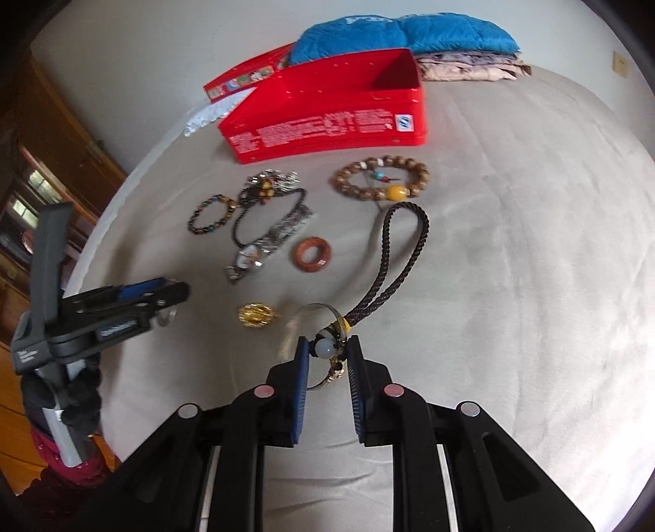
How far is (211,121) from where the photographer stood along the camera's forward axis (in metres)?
0.485

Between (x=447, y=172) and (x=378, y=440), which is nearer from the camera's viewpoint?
(x=378, y=440)

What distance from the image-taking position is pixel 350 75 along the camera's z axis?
33.9 centimetres

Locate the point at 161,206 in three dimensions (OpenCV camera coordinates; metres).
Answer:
(-0.275, -0.119, 0.339)

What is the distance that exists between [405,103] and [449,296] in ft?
0.602

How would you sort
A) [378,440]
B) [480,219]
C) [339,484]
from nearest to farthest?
[378,440]
[339,484]
[480,219]

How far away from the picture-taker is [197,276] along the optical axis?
0.229 metres

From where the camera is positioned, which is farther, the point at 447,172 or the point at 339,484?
the point at 447,172

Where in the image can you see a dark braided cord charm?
[409, 245]

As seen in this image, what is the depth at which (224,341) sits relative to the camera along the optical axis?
0.605 feet

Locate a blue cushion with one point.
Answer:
[405,34]

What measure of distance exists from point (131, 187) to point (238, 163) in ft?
1.486

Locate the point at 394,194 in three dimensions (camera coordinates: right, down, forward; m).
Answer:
(0.055, -0.069, 0.193)

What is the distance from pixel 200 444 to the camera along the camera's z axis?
5.7 cm

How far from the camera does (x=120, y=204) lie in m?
0.462

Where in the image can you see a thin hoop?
(293, 327)

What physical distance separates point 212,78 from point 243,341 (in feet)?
3.211

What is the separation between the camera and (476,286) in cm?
14.8

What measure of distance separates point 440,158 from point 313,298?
0.602ft

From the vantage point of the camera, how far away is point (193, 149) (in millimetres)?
424
